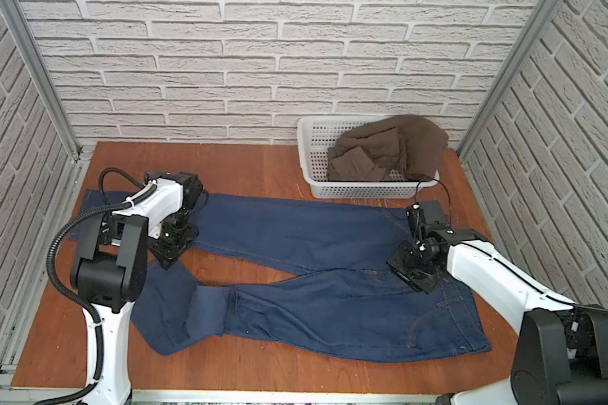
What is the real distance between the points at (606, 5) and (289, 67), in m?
0.654
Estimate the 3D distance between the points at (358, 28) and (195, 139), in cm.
55.8
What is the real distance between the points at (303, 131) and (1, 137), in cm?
76.1
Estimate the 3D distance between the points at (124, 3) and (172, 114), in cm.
33.8
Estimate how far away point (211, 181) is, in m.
1.219
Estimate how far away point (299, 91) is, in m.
1.142
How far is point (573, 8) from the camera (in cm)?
87.5
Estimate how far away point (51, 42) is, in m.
1.013
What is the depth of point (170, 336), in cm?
86.4
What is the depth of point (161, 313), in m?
0.909
